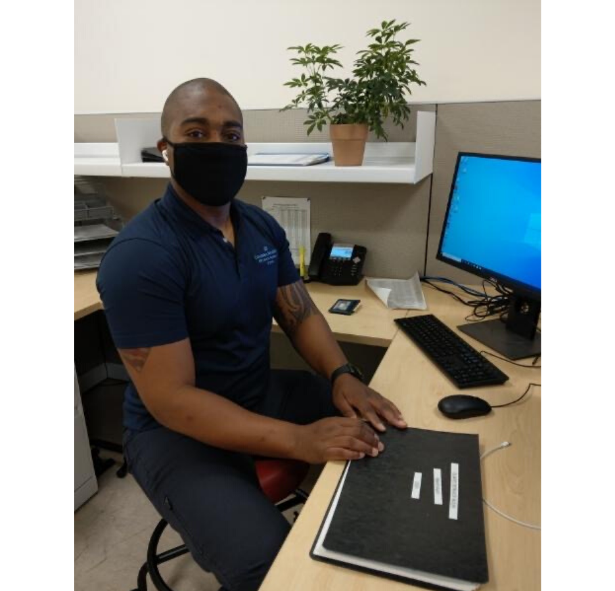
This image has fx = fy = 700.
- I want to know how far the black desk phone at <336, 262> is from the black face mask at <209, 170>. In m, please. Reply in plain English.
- From the black desk phone at <336, 262> to the black face mask at <209, 170> it is 0.70 m.
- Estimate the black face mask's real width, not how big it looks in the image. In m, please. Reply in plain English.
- To fit around the black face mask, the fingers should spread 0.16 m.
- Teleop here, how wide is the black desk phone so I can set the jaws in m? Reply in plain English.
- The physical width of the black desk phone comes out to 0.16 m.
